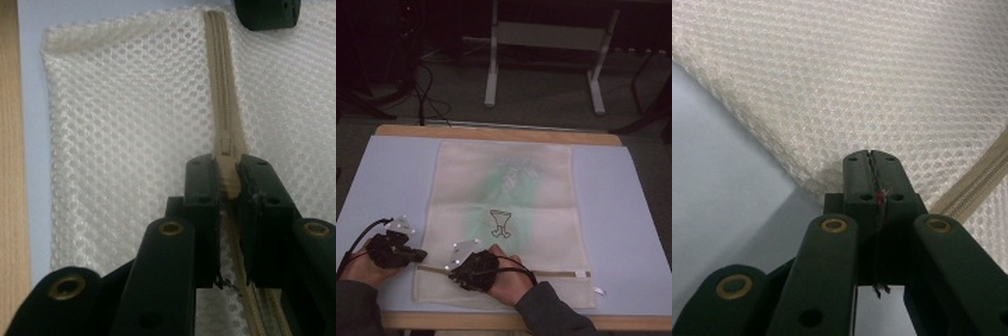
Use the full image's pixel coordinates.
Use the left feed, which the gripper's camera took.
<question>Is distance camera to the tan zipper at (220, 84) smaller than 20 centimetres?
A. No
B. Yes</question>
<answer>B</answer>
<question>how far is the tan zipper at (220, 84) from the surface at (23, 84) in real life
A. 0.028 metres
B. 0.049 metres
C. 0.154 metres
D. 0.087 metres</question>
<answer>D</answer>
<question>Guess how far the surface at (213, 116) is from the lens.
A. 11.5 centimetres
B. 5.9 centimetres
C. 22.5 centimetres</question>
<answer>A</answer>
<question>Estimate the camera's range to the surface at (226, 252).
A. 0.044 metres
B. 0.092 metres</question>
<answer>B</answer>
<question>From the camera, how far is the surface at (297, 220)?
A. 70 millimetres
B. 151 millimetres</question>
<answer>A</answer>
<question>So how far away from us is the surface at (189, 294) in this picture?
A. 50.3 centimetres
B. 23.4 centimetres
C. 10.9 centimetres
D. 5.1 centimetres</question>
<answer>D</answer>
